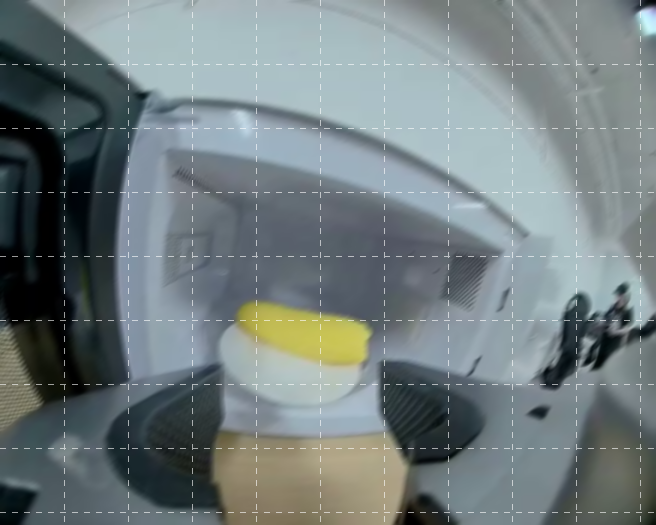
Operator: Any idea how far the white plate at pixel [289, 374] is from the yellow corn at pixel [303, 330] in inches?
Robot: 1.7 in.
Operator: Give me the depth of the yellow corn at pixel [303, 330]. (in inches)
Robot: 6.8 in.
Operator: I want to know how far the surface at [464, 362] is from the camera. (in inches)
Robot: 6.5 in.
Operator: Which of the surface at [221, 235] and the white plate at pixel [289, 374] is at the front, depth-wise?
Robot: The white plate at pixel [289, 374].
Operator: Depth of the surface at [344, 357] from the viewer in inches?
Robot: 6.6 in.
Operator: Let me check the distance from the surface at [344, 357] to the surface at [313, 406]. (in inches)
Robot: 2.1 in.
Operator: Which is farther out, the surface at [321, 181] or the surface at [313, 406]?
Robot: The surface at [313, 406].
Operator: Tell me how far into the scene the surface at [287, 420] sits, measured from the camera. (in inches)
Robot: 4.9 in.
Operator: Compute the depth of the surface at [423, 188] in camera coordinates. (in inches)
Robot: 4.6 in.
